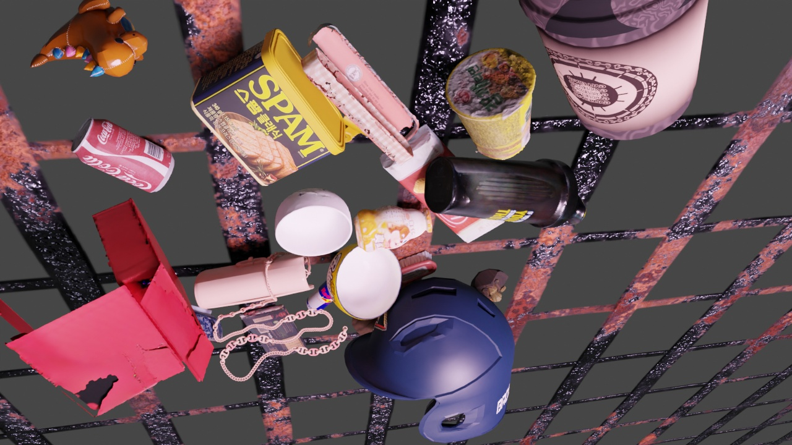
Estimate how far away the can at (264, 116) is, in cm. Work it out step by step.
Opposite edges: (229, 60), (309, 164)
Real size across the view ≈ 14.2 cm
Size in pixels = sqrt((309 - 229)^2 + (164 - 60)^2) = 131 px
Focal length ≈ 570 px
Depth = focal length * real size / size in pixels = 570 * 14.2 / 131 = 61.8 cm
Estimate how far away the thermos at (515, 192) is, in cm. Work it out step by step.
Opposite edges: (424, 193), (580, 197)
Real size across the view ≈ 20.4 cm
Size in pixels = sqrt((580 - 424)^2 + (197 - 193)^2) = 156 px
Depth = focal length * real size / size in pixels = 570 * 20.4 / 156 = 74.5 cm
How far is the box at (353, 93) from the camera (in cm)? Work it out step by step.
Opposite edges: (310, 38), (413, 155)
Real size across the view ≈ 17.3 cm
Size in pixels = sqrt((413 - 310)^2 + (155 - 38)^2) = 156 px
Depth = focal length * real size / size in pixels = 570 * 17.3 / 156 = 63.2 cm
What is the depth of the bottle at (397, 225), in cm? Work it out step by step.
Opposite edges: (355, 232), (431, 222)
Real size across the view ≈ 11.0 cm
Size in pixels = sqrt((431 - 355)^2 + (232 - 222)^2) = 77 px
Depth = focal length * real size / size in pixels = 570 * 11.0 / 77 = 81.4 cm
